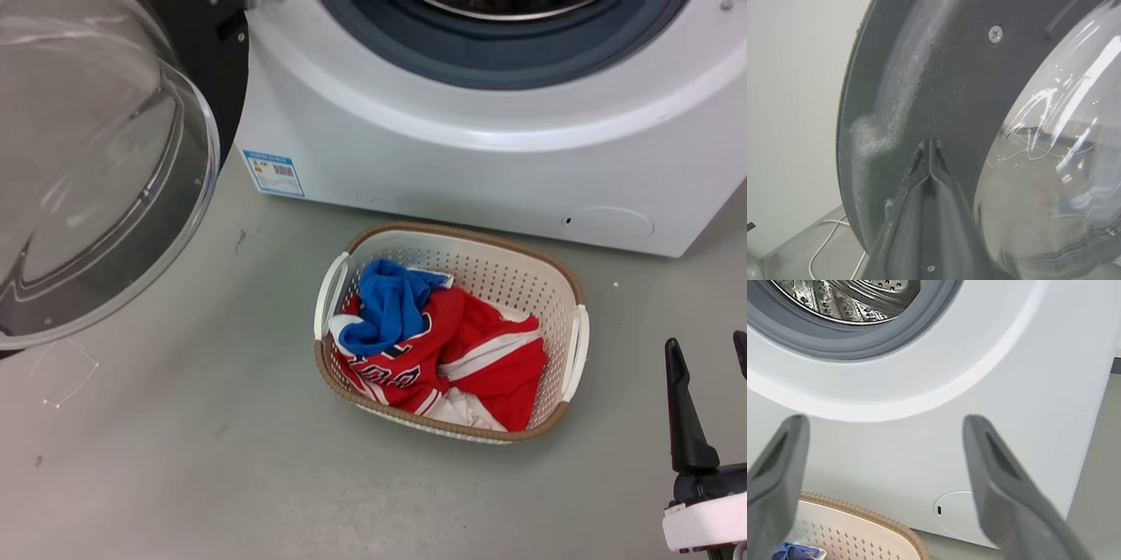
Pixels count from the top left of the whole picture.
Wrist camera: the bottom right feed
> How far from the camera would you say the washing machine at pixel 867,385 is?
About 48.8 cm.
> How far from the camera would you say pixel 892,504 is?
About 59.6 cm.
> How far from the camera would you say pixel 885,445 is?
About 52.1 cm.
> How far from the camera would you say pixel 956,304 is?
About 40.1 cm.
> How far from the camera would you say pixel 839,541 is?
About 53.9 cm.
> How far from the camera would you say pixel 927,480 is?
About 54.3 cm.
